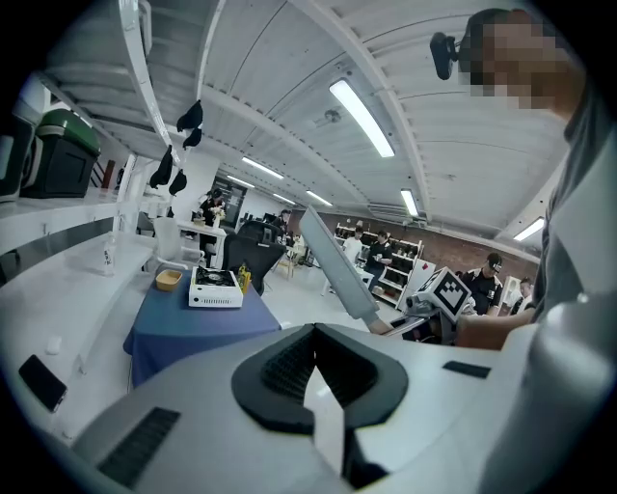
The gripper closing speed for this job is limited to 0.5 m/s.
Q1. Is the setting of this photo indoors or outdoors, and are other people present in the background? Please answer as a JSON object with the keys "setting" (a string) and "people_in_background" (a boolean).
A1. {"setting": "indoors", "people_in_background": true}

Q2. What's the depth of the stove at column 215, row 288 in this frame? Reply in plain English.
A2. Its depth is about 2.1 ft.

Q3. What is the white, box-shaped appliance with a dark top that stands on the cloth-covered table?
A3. A portable gas stove

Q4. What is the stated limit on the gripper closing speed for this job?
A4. 0.5 m/s

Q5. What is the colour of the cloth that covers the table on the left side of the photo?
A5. The cloth covering the table is blue.

